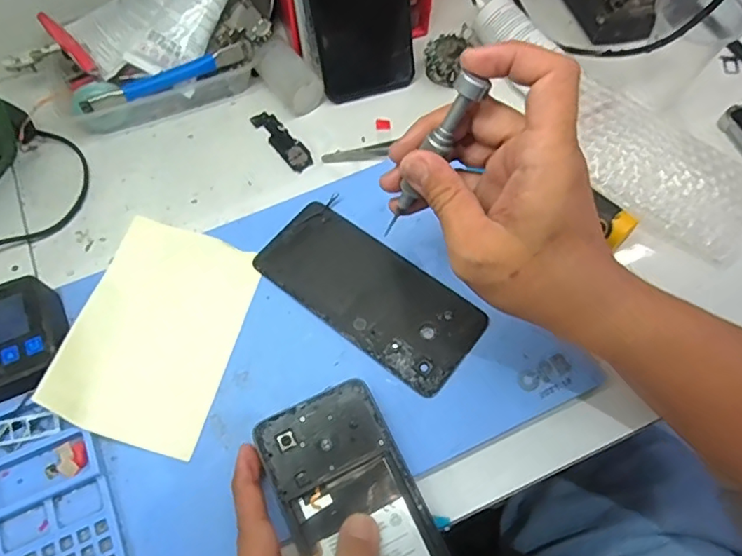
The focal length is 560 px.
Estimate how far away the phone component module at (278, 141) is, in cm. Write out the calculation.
Endpoints: (260, 113), (307, 167)
True size ~ 6.0 cm
Size in pixels = sqrt((307 - 260)**2 + (167 - 113)**2) = 72 px
Distance = focal length * true size / size in pixels = 560 * 6.0 / 72 = 46.7 cm
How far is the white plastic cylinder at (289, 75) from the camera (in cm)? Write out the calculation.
Endpoints: (261, 46), (316, 108)
True size ~ 7.0 cm
Size in pixels = sqrt((316 - 261)**2 + (108 - 46)**2) = 83 px
Distance = focal length * true size / size in pixels = 560 * 7.0 / 83 = 47.2 cm
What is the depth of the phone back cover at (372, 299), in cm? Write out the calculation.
Endpoints: (282, 228), (461, 363)
True size ~ 15.6 cm
Size in pixels = sqrt((461 - 282)**2 + (363 - 228)**2) = 224 px
Distance = focal length * true size / size in pixels = 560 * 15.6 / 224 = 39.0 cm
